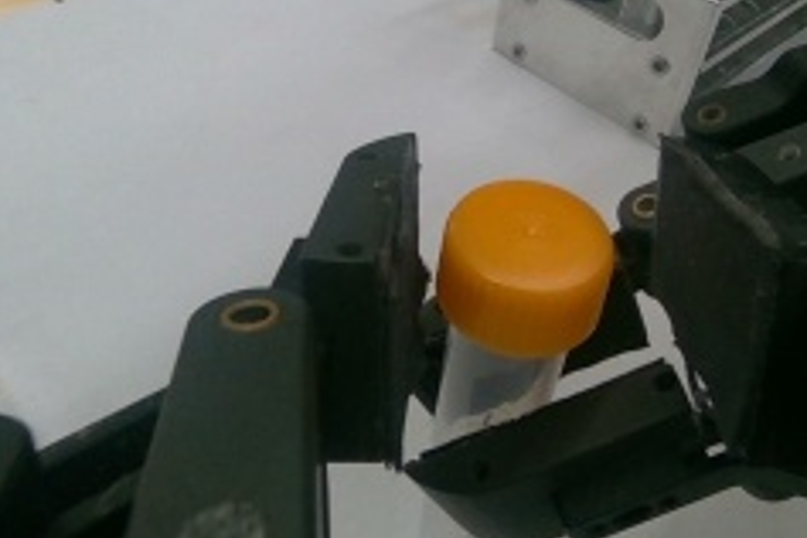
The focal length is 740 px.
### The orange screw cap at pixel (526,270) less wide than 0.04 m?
Yes.

